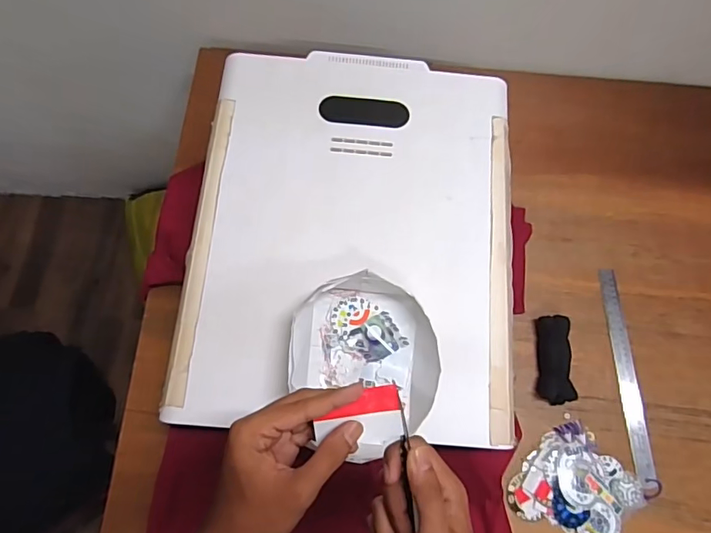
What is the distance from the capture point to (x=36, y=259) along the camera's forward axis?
1.625 metres

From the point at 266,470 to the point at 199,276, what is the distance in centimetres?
30.7

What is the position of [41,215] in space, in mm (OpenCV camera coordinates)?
(-1049, -171, 1644)

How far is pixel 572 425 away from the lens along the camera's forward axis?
0.721 m

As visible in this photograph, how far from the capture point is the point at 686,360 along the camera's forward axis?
767mm

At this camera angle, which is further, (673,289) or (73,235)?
(73,235)

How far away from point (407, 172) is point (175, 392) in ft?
1.292

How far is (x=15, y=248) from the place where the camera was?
1629 millimetres

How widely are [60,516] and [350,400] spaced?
0.999 meters

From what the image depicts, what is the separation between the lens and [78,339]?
5.162 feet

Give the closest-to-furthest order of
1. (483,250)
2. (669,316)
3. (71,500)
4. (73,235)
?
(483,250), (669,316), (71,500), (73,235)

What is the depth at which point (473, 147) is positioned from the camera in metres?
0.666

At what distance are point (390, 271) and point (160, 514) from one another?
419mm

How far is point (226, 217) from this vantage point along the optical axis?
0.622 metres

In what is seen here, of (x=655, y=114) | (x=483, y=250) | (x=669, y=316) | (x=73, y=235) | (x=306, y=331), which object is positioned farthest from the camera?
(x=73, y=235)

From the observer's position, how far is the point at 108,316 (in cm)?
160.8

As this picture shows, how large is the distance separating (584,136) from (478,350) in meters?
0.525

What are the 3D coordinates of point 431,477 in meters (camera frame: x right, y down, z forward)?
(0.057, 0.157, 0.368)

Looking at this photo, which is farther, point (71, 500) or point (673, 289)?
point (71, 500)

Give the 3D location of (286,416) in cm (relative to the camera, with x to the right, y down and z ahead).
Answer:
(-5.1, 11.0, 36.4)

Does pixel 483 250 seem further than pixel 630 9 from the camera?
No

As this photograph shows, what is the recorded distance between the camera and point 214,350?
572 millimetres

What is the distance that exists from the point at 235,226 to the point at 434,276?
25.7 centimetres
